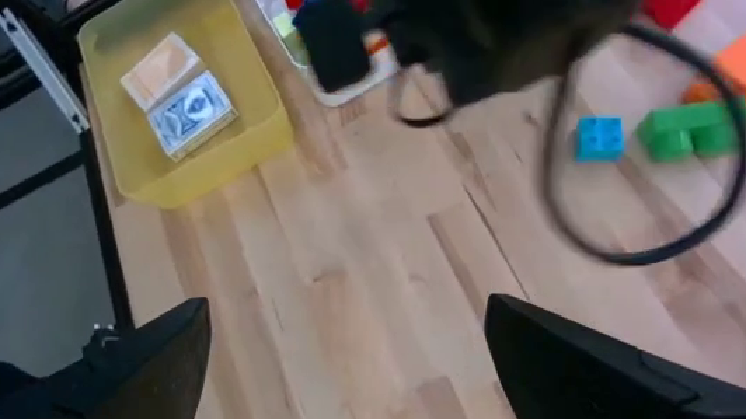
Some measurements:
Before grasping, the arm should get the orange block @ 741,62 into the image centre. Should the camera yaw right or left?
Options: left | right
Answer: right
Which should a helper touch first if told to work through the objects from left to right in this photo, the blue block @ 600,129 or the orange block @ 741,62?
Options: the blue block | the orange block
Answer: the blue block
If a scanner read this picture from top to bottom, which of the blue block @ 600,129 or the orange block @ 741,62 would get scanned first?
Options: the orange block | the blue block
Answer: the orange block
